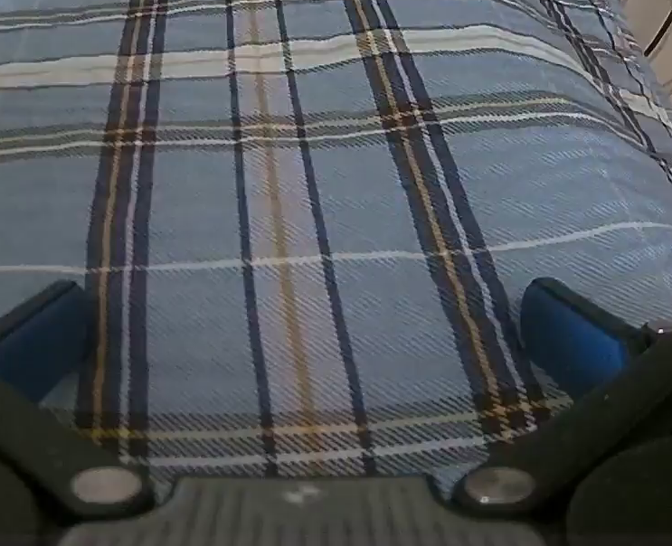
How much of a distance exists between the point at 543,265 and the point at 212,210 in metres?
0.089

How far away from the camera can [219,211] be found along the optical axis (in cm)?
17.9

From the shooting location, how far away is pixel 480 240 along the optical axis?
0.571ft

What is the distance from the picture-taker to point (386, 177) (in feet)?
0.615

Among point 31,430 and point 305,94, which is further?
point 305,94

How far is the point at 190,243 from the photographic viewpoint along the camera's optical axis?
172 mm

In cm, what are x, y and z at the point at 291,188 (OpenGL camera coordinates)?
(-1.2, 2.3, -18.5)

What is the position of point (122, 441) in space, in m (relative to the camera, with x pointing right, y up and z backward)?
(-0.045, -0.038, -0.137)

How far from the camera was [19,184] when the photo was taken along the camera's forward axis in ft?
0.603

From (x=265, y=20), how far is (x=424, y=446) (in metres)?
0.169

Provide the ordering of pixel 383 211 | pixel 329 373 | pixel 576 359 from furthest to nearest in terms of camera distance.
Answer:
1. pixel 383 211
2. pixel 329 373
3. pixel 576 359

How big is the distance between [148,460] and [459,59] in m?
0.165

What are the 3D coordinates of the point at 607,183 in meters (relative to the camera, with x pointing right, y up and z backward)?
(0.081, 0.024, -0.188)

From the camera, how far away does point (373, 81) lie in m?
0.214

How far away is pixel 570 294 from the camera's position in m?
0.136

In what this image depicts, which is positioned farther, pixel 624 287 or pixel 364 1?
pixel 364 1

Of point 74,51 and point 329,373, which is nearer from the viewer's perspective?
point 329,373

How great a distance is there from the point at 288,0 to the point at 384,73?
0.193 ft

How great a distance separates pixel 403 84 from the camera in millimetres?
213

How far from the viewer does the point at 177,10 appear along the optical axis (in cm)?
24.3

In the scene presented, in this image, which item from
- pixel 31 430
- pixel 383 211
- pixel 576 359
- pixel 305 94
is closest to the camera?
pixel 31 430

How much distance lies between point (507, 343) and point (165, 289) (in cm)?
8.3

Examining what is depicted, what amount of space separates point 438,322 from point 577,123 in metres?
0.092
